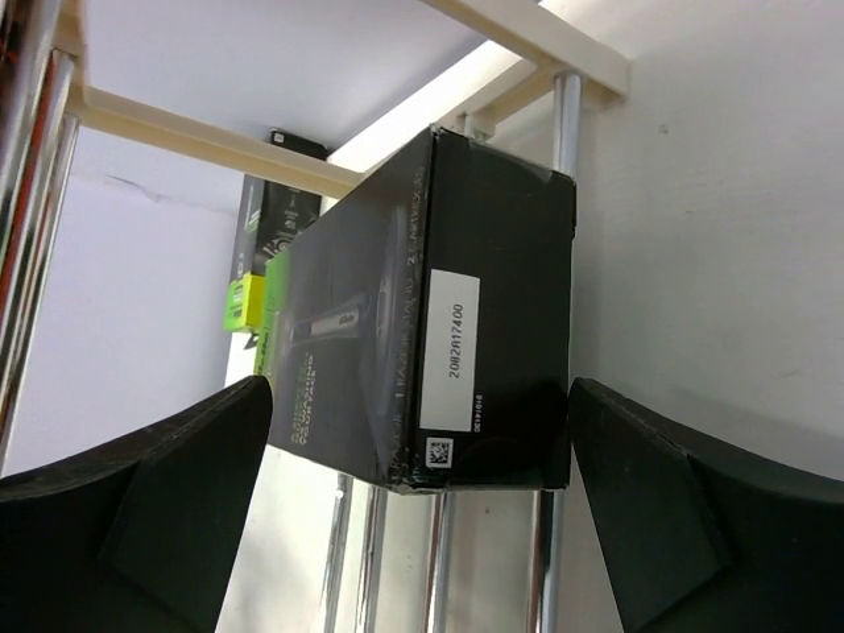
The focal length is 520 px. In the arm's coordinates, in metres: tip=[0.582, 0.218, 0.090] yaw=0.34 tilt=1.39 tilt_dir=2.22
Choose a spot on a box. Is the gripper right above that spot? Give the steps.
Box: at (412, 355)
Going straight down, the gripper lands at: (409, 380)
Offset right in the image ≈ 0.017 m
Offset up in the image ≈ 0.001 m
Image right, in the arm's axes = (cos(yaw), sin(yaw)) = (cos(0.34), sin(0.34)) = (0.943, 0.333)
Image up, in the arm's axes = (-sin(yaw), cos(yaw)) = (-0.333, 0.943)
Move = offset right × image right + offset up × image up = 0.017 × (0.943, 0.333) + 0.001 × (-0.333, 0.943) = (0.016, 0.007) m
Goal = tip + move = (0.582, 0.218) + (0.016, 0.007) = (0.598, 0.225) m
Length of the move = √(0.016² + 0.007²) = 0.017 m
Lined up (within 0.02 m)? 0.017 < 0.02, so yes
